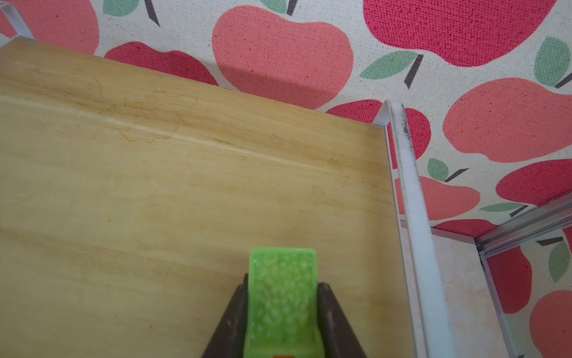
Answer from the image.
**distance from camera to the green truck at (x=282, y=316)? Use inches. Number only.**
3.5

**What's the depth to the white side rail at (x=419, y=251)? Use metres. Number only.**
0.122

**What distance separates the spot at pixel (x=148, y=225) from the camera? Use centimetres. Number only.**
12.9

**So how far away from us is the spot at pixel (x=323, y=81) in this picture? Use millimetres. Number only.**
341

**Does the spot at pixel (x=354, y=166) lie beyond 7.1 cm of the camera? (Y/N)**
Y

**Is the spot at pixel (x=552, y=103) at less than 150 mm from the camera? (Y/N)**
N

